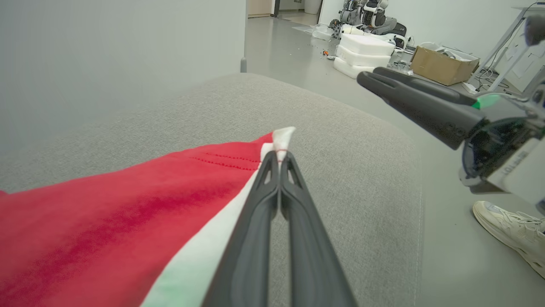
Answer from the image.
point (185, 117) range from camera = 34.5cm
point (110, 120) camera range = 31.7cm
depth at point (386, 268) = 20.6cm
point (167, 20) rearward offset from point (475, 166) = 51.7cm
depth to point (374, 214) = 25.1cm
point (326, 217) distance to camera = 23.0cm
